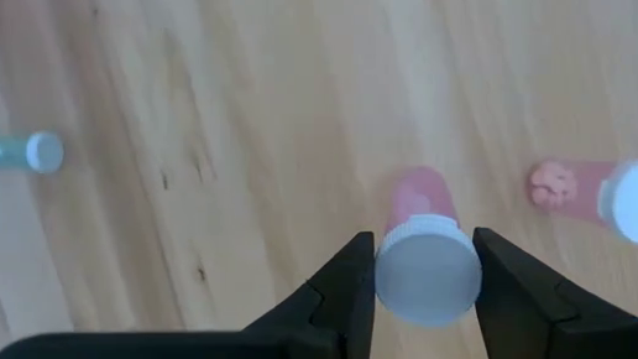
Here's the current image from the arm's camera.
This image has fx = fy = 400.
Prompt: Do I correct left or right to get aligned with the pink bottle at (629,196)? Answer in a sentence.
Response: With respect to the fingers, the pink bottle at (629,196) is located on the right.

Prompt: Is the white cap at (427,259) less than 0.32 inches away from the gripper tips or not?
Response: no

